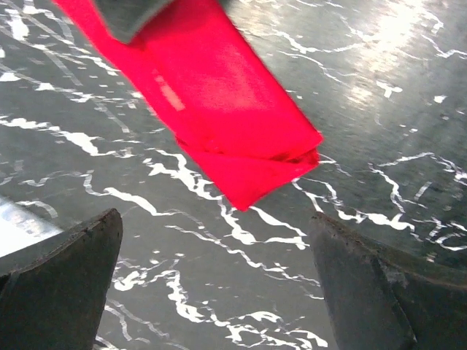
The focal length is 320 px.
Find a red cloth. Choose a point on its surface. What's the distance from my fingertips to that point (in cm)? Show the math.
Where the fingertips would meet: at (213, 215), depth ~ 14.9 cm
Red cloth: at (189, 62), depth ~ 22.7 cm
Ahead = object depth - fingertip depth = 22.7 - 14.9 = 7.8 cm
Right of the fingertips ~ -1.9 cm
Down from the fingertips ~ -10.1 cm
Straight-line distance = sqrt(ahead**2 + right**2 + down**2) = sqrt(7.8**2 + (-1.9)**2 + (-10.1)**2) = 12.9 cm
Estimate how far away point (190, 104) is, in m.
0.24
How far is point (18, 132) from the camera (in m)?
0.28
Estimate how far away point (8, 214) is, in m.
0.30
